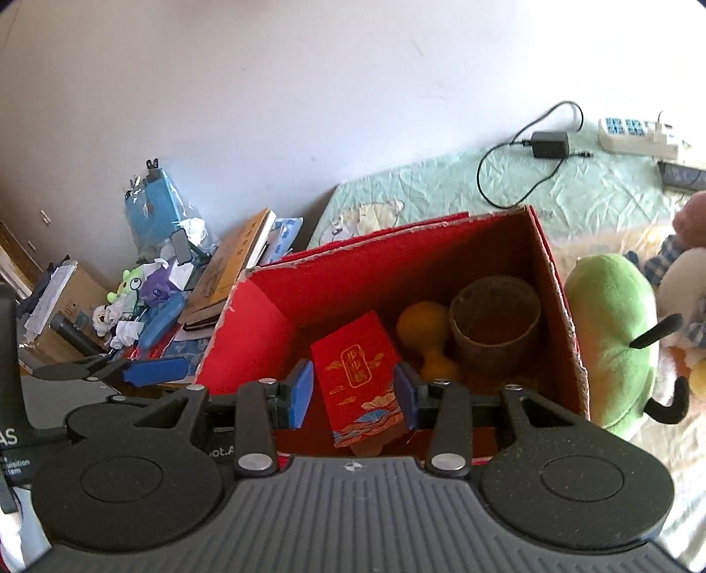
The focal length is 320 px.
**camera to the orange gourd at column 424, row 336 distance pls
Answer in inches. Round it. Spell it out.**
Eleven inches.

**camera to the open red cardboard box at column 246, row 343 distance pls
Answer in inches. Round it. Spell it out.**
Twelve inches.

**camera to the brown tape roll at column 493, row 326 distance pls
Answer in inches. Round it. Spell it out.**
Eleven inches.

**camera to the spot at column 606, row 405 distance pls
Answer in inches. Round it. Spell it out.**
Five inches.

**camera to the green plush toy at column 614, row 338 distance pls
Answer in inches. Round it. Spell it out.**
Five inches.

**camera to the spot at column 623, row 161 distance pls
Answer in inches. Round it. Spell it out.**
Fourteen inches.

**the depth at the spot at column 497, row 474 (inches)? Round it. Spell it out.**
Two inches.

